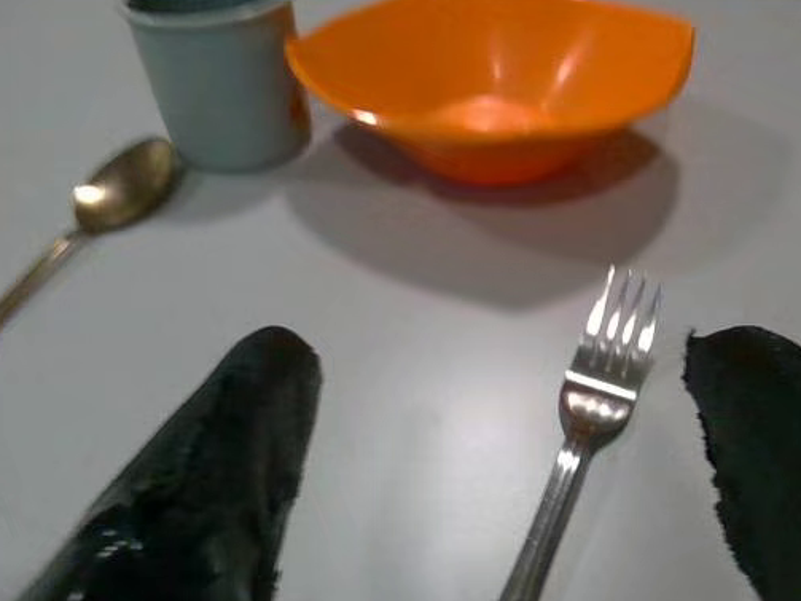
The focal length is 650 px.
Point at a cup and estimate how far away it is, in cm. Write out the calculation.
Location: (212, 29)
Edges: (152, 85), (283, 59)
Apparent size = √((283 - 152)² + (85 - 59)²) = 134 px
True size ≈ 6.3 cm
Depth = focal length × true size / apparent size = 650 × 6.3 / 134 = 30.6 cm
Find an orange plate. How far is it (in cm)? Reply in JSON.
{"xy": [496, 77], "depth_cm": 39.0}
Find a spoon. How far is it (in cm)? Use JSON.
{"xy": [131, 187], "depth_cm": 31.2}
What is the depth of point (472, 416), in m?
0.23
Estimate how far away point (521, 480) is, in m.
0.21
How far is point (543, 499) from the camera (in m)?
0.20
